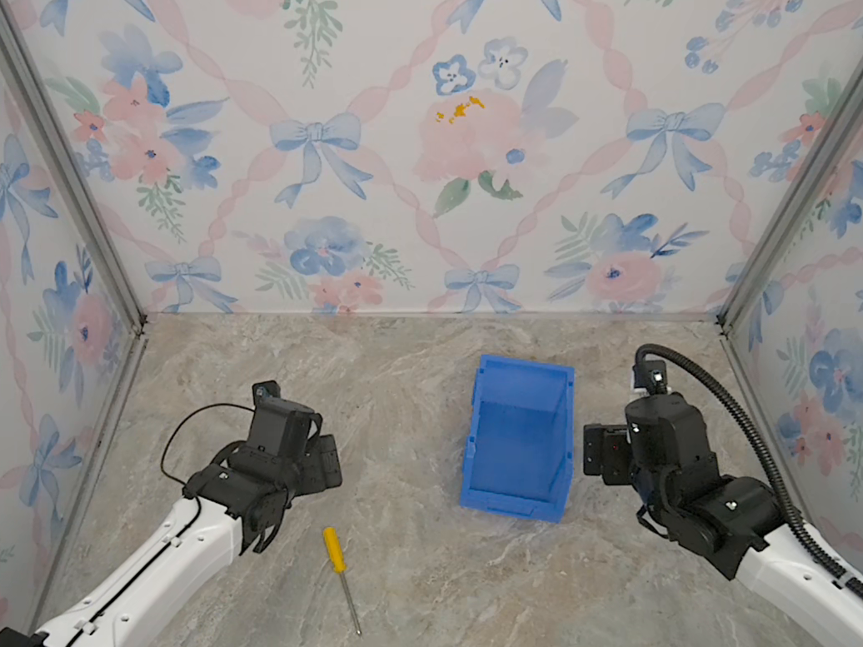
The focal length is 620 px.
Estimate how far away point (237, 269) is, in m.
1.173
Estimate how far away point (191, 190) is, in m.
1.047
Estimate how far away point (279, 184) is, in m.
1.037
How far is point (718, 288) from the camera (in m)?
1.219
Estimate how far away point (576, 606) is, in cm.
87.5
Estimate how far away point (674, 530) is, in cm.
58.4
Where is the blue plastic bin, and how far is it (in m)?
(522, 424), 1.064 m
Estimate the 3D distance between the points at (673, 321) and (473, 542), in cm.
62.6
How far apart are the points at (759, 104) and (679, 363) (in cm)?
61.8
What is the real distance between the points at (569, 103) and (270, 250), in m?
0.563
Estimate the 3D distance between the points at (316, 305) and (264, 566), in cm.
53.6
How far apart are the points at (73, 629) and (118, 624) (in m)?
0.029
